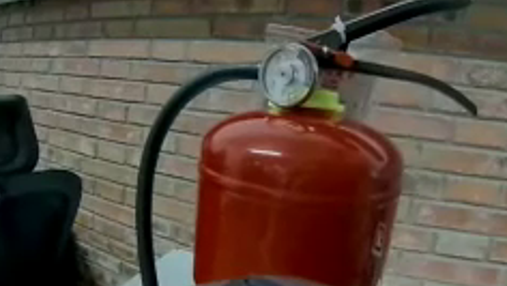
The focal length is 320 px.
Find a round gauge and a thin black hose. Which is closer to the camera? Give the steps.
Round gauge: at (286, 76), depth ≈ 18.2 cm
Thin black hose: at (220, 76), depth ≈ 23.5 cm
Compare the depths: 18.2 < 23.5
Closer: round gauge
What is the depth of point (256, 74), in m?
0.222
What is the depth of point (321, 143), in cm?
16.1
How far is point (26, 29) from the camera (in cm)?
104.1
